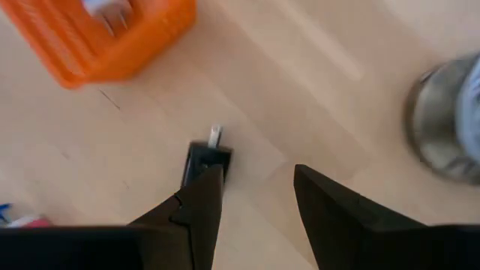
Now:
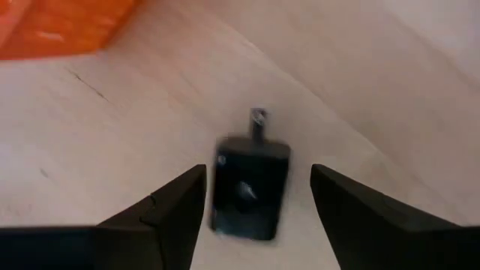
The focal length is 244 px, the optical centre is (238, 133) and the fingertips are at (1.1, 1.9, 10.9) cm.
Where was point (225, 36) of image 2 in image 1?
[200, 78]
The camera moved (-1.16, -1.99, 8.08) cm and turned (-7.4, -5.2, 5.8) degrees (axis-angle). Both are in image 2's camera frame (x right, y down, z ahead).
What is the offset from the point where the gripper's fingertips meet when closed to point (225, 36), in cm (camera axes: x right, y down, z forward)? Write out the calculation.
Same point in image 1: (200, 78)
Lens distortion: small, but the point shifts too little to triangulate reliably
Depth by eye ≈ 12.0 cm
Right of the camera = (x - centre x) · depth / focal length = (225 - 238) · 12.0 / 244 = -0.6 cm
Down from the camera = (y - centre y) · depth / focal length = (36 - 133) · 12.0 / 244 = -4.8 cm
From the fingertips = (right, down, depth) - fingertips = (-0.6, -4.8, 12.0) - (1.1, 1.9, 10.9) = (-1.7, -6.7, 1.1) cm
If I closed now, would that point be between the fingertips? no
